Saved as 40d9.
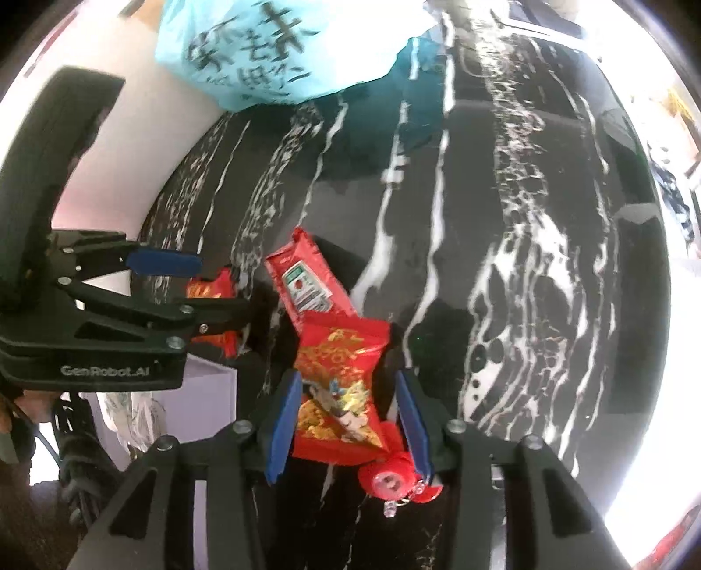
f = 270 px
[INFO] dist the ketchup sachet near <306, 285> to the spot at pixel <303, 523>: 0.17 m
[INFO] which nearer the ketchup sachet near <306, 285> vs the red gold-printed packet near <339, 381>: the red gold-printed packet
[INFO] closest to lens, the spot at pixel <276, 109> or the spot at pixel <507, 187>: the spot at pixel <507, 187>
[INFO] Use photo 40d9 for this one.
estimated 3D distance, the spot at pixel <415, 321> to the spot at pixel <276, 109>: 0.22 m
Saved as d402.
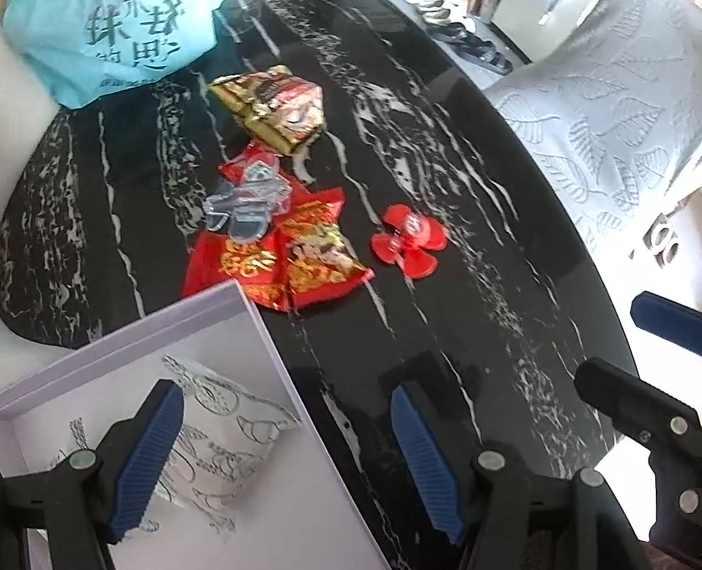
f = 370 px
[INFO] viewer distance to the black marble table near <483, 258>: 0.27 m
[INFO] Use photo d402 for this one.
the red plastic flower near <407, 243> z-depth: 0.27 m
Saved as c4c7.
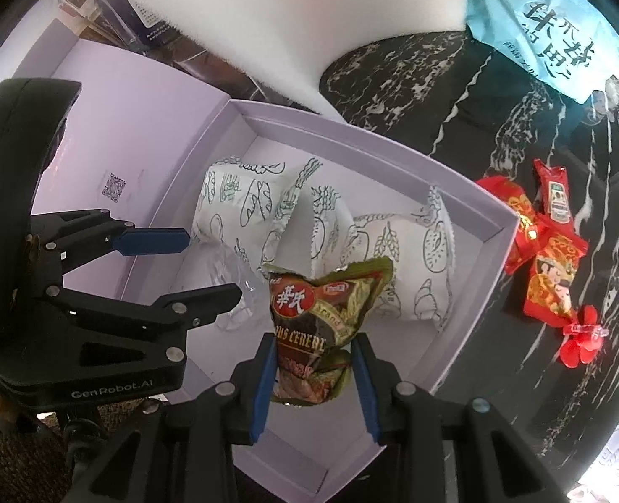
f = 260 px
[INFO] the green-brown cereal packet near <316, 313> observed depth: 0.09 m
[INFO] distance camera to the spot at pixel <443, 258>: 0.13 m
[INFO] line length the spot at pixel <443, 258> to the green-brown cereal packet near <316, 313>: 0.08 m
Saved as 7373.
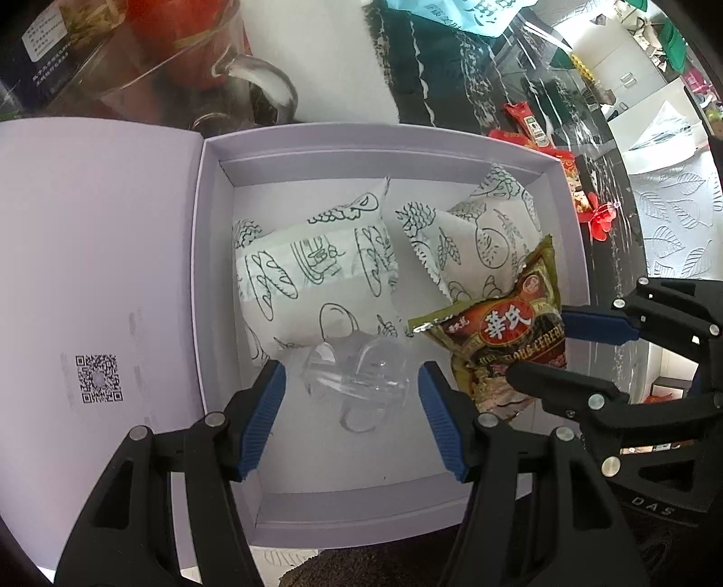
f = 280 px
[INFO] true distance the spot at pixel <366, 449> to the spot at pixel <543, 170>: 0.27 m
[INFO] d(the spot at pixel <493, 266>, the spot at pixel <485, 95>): 0.21 m
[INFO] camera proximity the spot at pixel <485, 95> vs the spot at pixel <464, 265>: the spot at pixel <464, 265>
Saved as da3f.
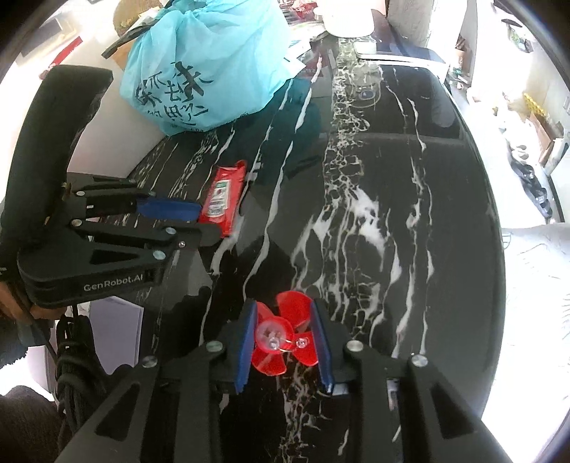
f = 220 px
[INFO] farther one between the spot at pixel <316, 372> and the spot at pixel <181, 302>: the spot at pixel <181, 302>
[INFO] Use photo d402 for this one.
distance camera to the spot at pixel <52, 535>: 0.04 m
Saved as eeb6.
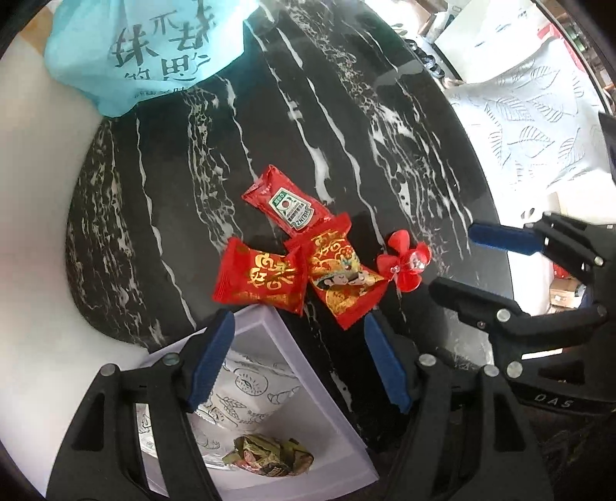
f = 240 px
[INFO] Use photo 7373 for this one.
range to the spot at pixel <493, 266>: 0.15 m
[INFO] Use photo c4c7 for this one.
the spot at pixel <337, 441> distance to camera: 0.16 m
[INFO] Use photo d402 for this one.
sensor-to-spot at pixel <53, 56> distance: 0.22 m
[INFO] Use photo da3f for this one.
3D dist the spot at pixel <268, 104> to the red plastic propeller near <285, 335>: 0.25 m
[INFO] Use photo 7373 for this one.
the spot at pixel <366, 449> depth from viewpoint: 0.19 m
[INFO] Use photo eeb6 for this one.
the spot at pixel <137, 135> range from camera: 0.21 m
